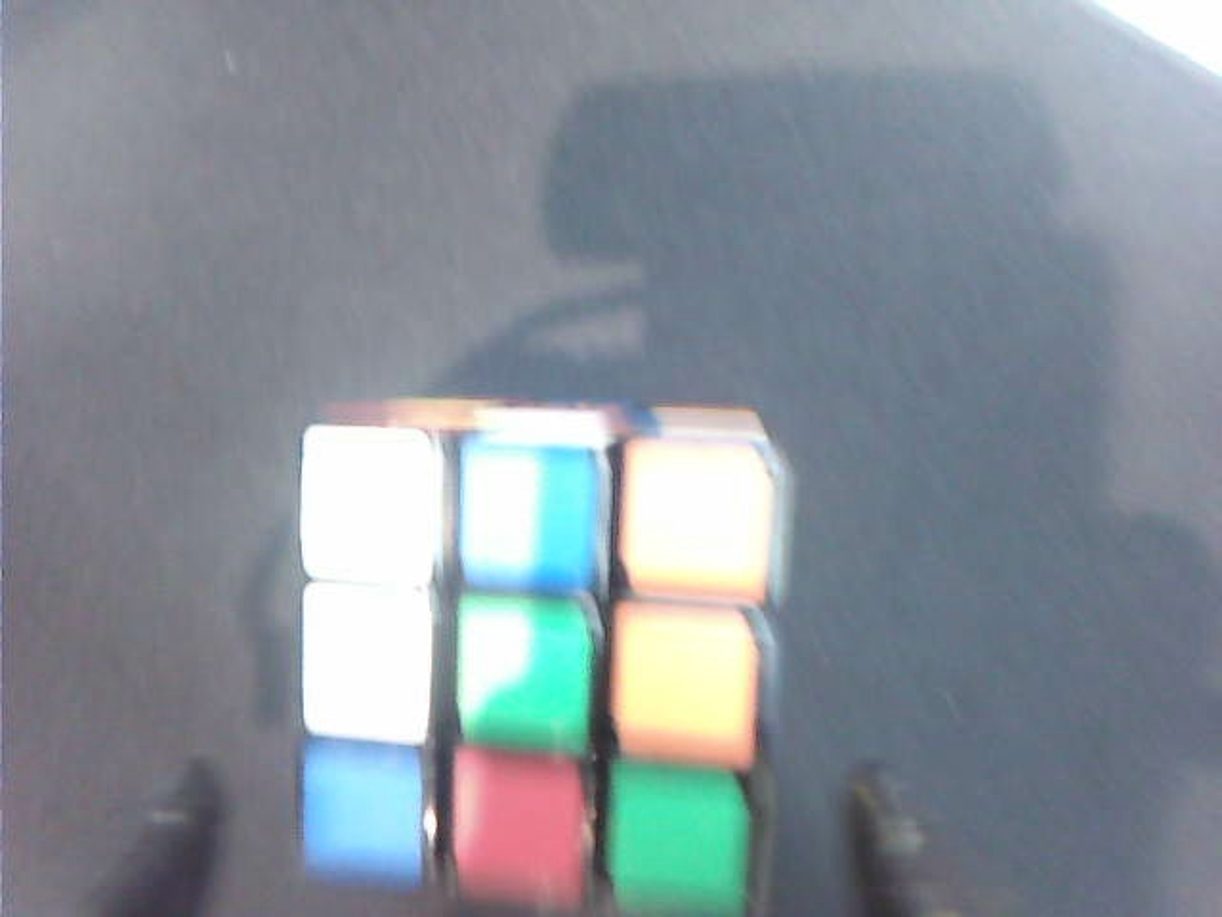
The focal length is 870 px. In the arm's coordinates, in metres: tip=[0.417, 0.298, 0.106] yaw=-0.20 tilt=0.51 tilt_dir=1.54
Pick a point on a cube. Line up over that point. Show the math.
Cube: pixel (367, 635)
Going straight down, the gripper lands at: (556, 760)
Offset right in the image ≈ -0.024 m
Offset up in the image ≈ 0.013 m
Image right, in the arm's axes = (cos(yaw), sin(yaw)) = (cos(-0.20), sin(-0.20)) = (0.980, -0.199)
Image up, in the arm's axes = (-sin(yaw), cos(yaw)) = (0.199, 0.980)
Move = offset right · image right + offset up · image up = -0.024 · (0.980, -0.199) + 0.013 · (0.199, 0.980) = (-0.021, 0.018) m
Goal = tip + move = (0.417, 0.298) + (-0.021, 0.018) = (0.396, 0.316) m
Length of the move = √((-0.021)² + 0.018²) = 0.028 m
Lined up before moving (within 0.02 m)? 0.028 ≥ 0.02, so no
